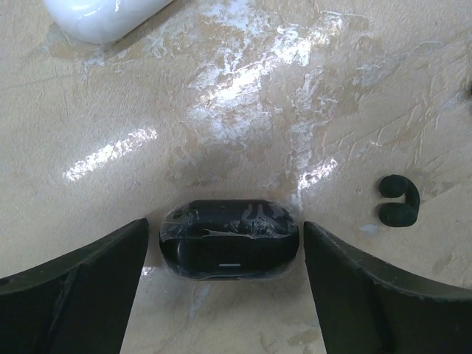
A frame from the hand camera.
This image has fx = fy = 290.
Query: Tell me the gap between the fingertips and the black case seen at <230, 239>. In cm, please. No need to be exact.
Result: ~2 centimetres
Query: Is the fingertip distance to the white case seen at <104, 18> shorter than 5 centimetres?
Result: no
